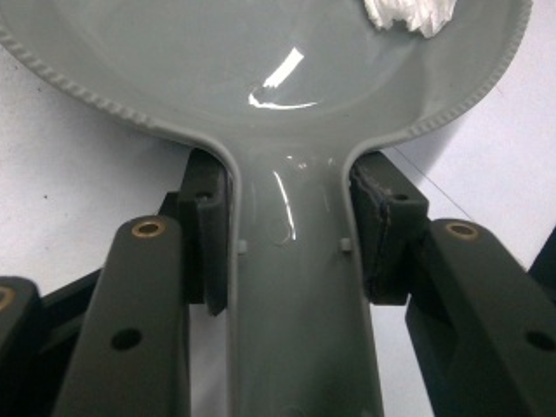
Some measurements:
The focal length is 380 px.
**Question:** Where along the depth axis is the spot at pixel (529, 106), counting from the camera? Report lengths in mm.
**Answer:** 152

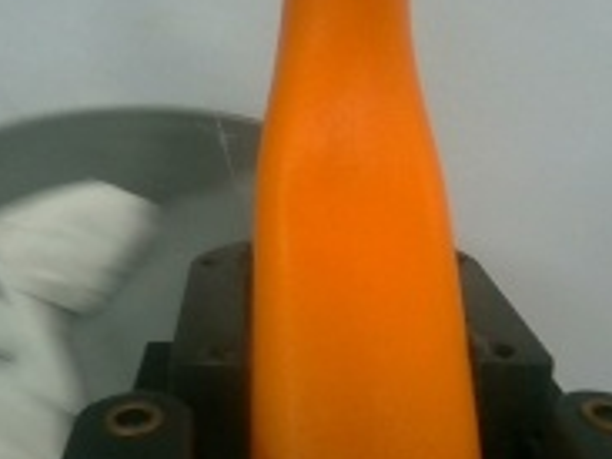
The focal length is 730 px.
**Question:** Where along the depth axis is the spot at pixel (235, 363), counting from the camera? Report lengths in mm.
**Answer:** 77

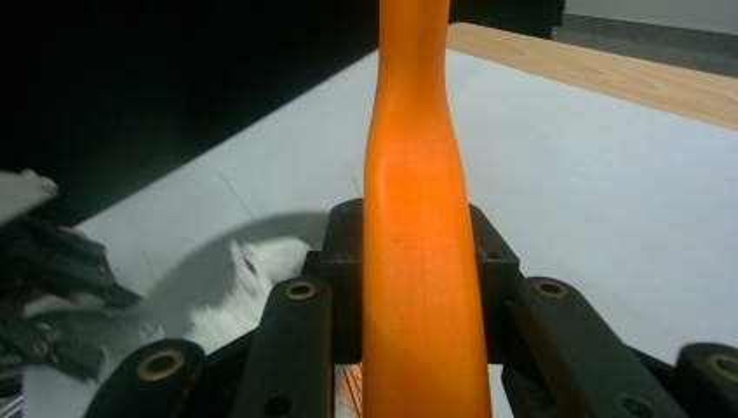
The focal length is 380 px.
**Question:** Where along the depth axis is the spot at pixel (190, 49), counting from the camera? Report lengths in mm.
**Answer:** 384

